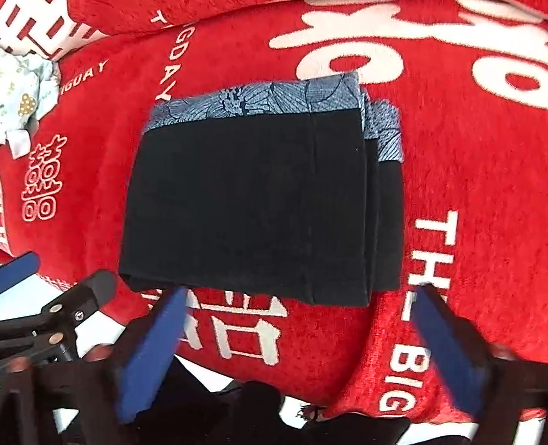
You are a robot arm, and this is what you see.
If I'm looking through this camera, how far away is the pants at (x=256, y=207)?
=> ~10.7 in
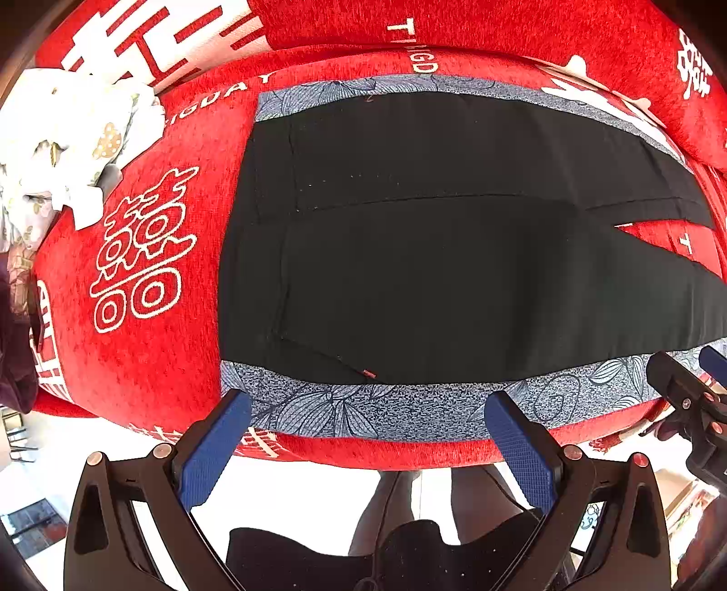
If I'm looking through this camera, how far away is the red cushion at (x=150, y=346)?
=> ~8.5 in
